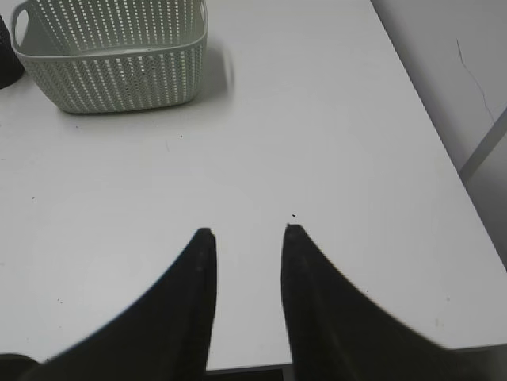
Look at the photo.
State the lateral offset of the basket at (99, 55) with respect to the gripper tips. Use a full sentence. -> Measured sideways from the fingers, the position of the basket at (99, 55) is 14.5 centimetres to the left.
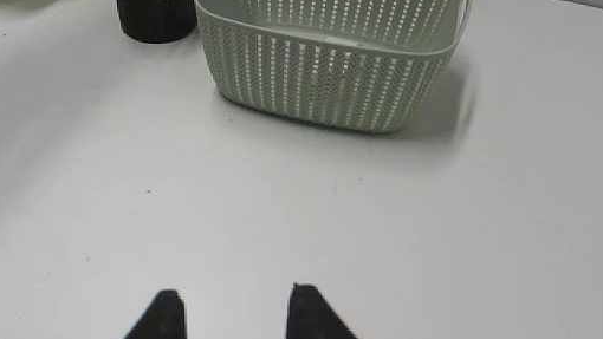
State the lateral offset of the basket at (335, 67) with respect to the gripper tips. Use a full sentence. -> Measured sideways from the fingers, the position of the basket at (335, 67) is 7.7 centimetres to the right.
